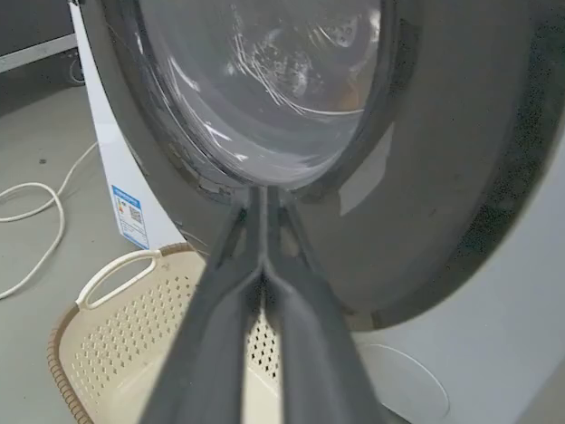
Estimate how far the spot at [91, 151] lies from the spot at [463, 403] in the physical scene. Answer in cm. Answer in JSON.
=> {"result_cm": 92}
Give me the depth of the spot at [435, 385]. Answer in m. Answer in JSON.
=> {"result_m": 0.49}
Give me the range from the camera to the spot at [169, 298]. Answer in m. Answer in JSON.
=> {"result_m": 0.62}
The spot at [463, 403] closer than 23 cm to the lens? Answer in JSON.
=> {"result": false}
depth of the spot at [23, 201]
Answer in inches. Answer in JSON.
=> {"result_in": 35}
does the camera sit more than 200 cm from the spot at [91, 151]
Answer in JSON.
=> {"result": false}
